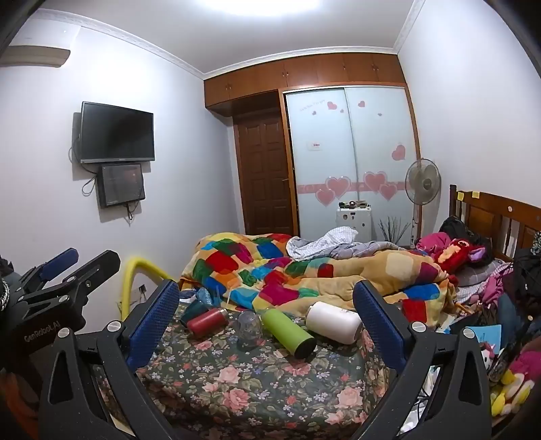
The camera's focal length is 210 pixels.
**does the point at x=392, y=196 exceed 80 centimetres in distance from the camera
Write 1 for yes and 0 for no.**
1

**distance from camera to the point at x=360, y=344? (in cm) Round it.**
42

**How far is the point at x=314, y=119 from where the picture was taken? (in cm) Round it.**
211

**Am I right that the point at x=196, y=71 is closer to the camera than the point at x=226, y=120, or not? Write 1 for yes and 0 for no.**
1

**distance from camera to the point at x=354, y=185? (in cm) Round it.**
214

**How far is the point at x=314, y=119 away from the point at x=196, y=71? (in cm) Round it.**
163

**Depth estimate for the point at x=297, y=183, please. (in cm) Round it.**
235

